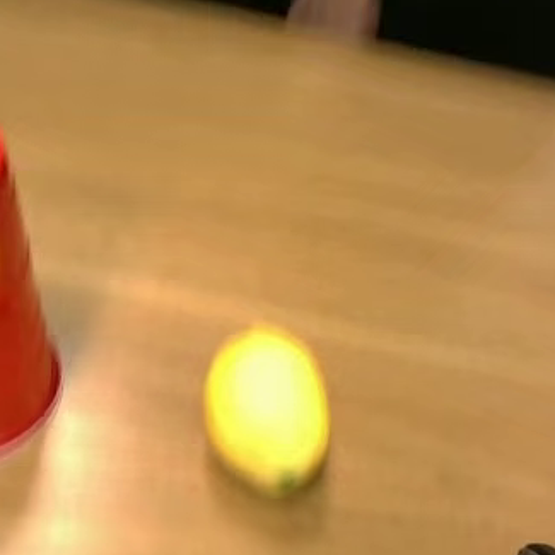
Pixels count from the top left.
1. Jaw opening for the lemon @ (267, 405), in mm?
Somewhere near 47 millimetres.
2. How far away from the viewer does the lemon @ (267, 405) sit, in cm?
I'd say 24.9 centimetres.
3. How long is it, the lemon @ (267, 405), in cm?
Roughly 6.8 centimetres.
